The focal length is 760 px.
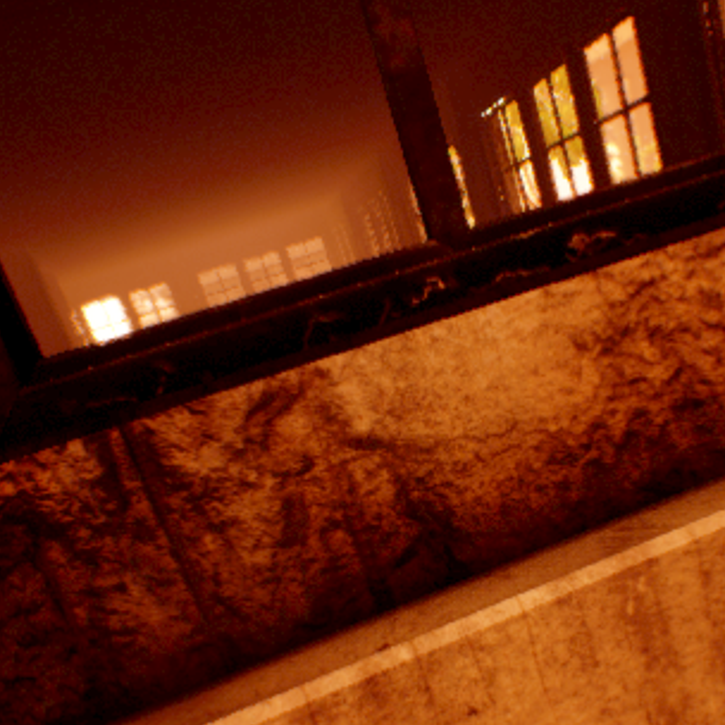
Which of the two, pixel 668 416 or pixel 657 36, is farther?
pixel 657 36

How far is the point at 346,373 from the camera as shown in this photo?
105 centimetres

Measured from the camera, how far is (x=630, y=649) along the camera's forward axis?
1.00 metres

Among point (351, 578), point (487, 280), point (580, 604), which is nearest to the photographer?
point (580, 604)

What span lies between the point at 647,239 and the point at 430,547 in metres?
0.56

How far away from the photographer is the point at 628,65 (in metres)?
79.0

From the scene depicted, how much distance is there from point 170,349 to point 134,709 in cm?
49

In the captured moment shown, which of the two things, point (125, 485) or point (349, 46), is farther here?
point (349, 46)

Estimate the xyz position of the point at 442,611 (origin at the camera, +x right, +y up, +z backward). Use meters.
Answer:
(0.11, -0.35, -1.01)

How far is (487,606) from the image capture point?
3.21ft

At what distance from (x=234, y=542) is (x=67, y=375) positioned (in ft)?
1.01

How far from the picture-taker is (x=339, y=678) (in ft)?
3.08

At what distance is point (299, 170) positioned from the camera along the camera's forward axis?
15755 millimetres

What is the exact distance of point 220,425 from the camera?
1.02m

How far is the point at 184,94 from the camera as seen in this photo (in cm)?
846

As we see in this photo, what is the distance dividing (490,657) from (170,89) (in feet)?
26.3

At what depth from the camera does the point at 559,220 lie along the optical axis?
1.17 m

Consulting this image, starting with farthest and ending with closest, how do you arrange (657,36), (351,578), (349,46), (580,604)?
(349,46) → (657,36) → (351,578) → (580,604)

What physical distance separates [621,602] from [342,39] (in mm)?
7923

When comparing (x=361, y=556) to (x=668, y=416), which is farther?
(x=668, y=416)

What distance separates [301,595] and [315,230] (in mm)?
25163

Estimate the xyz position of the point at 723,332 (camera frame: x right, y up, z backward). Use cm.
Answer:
(56, 4, -114)

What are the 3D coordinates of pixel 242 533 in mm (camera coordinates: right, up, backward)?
(-159, -237, -1034)
